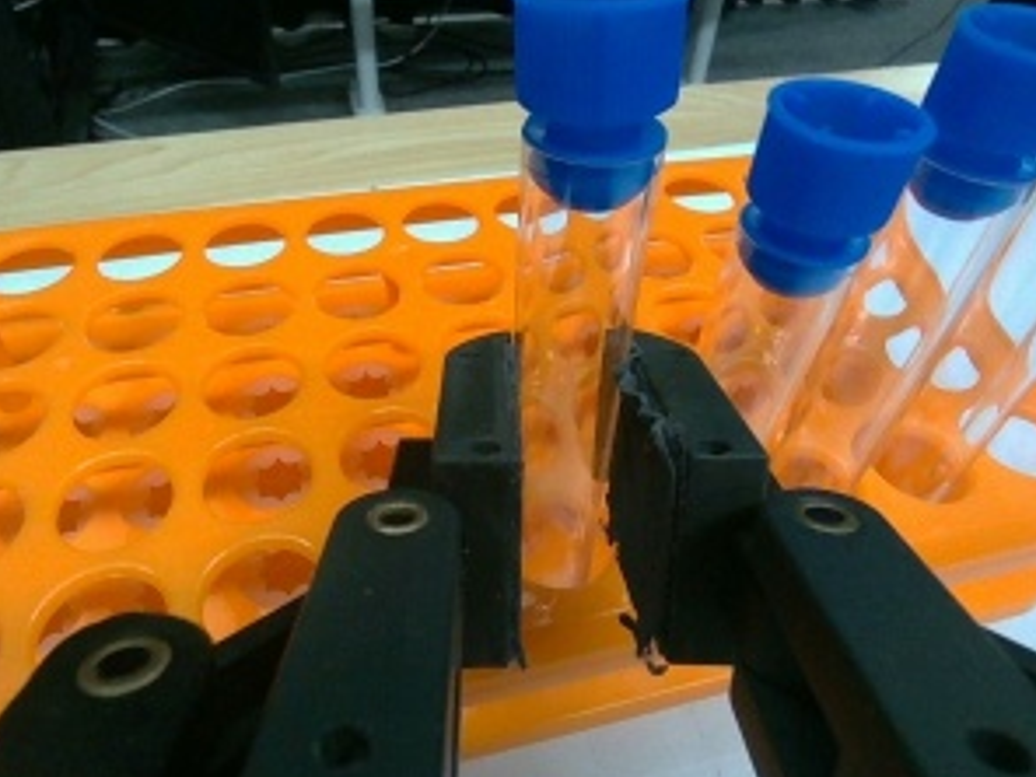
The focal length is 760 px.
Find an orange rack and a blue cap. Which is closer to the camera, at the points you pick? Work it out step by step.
Orange rack: at (82, 411), depth: about 13.7 cm
Blue cap: at (845, 134), depth: about 7.8 cm
Depths: 7.8 < 13.7
Closer: blue cap
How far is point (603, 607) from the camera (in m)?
0.104
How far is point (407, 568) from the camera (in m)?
0.064
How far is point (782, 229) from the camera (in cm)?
8.2
